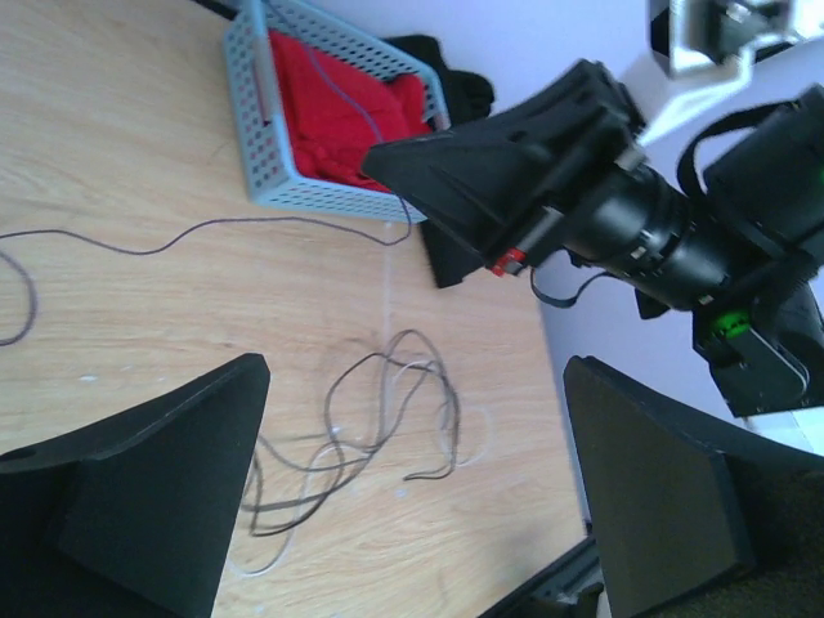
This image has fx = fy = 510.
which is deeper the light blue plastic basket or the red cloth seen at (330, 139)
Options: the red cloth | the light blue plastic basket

the red cloth

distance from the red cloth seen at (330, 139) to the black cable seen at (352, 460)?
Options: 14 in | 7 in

14 in

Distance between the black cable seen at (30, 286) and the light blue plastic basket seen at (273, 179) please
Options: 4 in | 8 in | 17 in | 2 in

8 in

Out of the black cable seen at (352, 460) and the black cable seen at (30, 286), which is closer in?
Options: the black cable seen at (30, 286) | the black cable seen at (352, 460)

the black cable seen at (30, 286)

